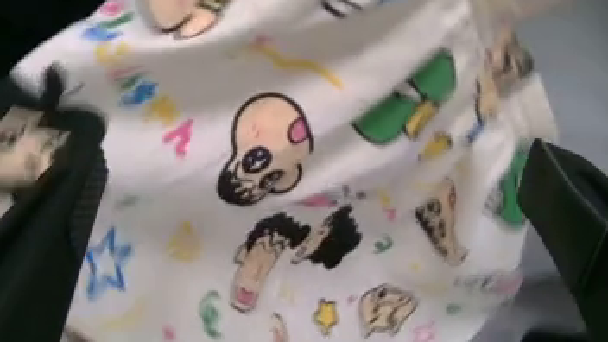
What's the distance from my viewpoint to the point at (525, 335) (centimetres)? A rough figure will do. Don't use digits. Eighty-three centimetres
Camera-to-point at (30, 33) range (centimetres)? A rough figure will do. Don't use digits. Fifty-three centimetres
Given the point at (519, 318) and the point at (603, 158), return the one closer to the camera. The point at (519, 318)
For this image, is the point at (548, 299) less than 60 centimetres away from the camera? Return a boolean. False
how far is it the point at (603, 158) to the point at (548, 299)
(Unit: centimetres) A rough figure will do. Don't use digits. Forty-nine centimetres
